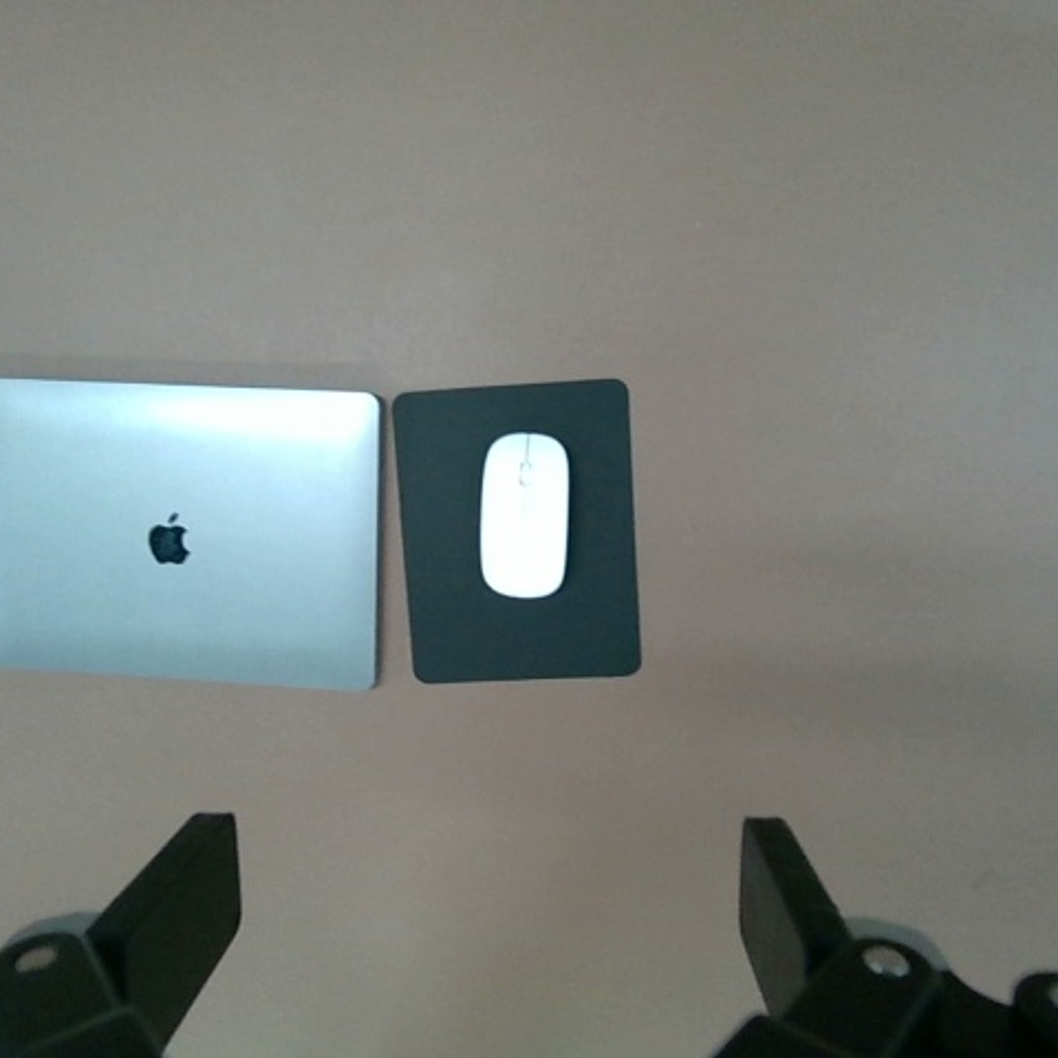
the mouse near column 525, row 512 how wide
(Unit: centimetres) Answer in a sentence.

The breadth of the mouse near column 525, row 512 is about 5.8 centimetres.

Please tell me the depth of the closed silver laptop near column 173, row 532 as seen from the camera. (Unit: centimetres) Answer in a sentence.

The closed silver laptop near column 173, row 532 is at a depth of 60.3 centimetres.

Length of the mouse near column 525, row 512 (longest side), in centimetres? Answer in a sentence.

The longest measurement of the mouse near column 525, row 512 is around 11.2 centimetres.

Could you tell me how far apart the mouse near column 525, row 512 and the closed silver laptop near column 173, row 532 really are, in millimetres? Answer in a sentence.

The 3D distance between the mouse near column 525, row 512 and the closed silver laptop near column 173, row 532 comes to 252 millimetres.

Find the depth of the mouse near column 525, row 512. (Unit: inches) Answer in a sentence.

The mouse near column 525, row 512 sits 22.7 inches from the camera.

